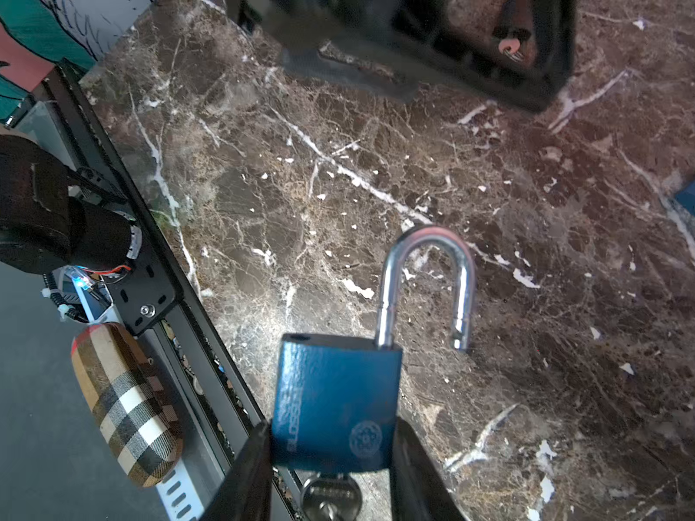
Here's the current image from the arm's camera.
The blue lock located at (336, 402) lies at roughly 83 millimeters from the camera.
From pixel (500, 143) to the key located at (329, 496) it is 282 millimeters.
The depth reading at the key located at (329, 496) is 80 millimeters.
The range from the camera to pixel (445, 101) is 286 millimeters.
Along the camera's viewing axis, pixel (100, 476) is 280 millimeters out.
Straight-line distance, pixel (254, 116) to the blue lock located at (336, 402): 325 millimeters.
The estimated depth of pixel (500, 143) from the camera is 269 millimeters.
